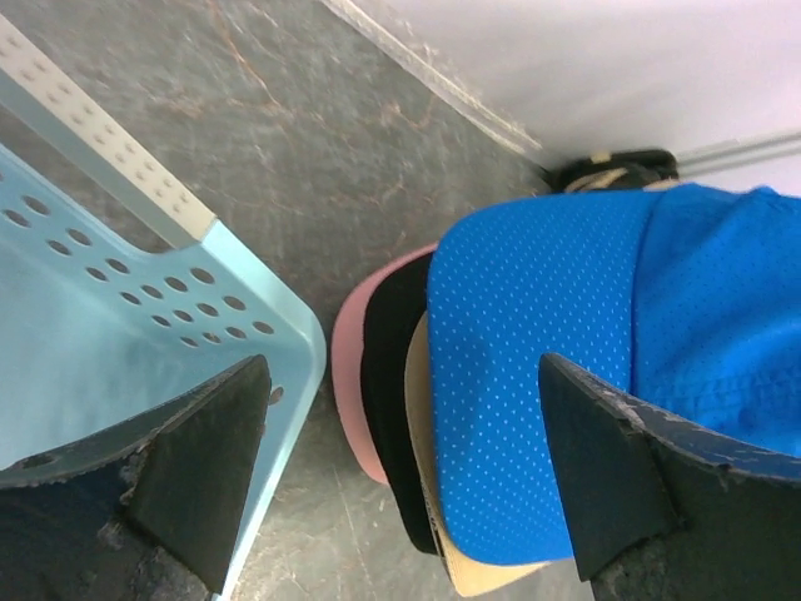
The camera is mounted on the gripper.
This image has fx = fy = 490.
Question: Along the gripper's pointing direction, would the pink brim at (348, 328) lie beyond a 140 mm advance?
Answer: no

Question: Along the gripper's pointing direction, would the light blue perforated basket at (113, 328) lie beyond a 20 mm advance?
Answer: yes

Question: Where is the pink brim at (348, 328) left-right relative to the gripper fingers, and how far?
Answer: left 34 mm

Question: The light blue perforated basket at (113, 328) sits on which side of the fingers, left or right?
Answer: left

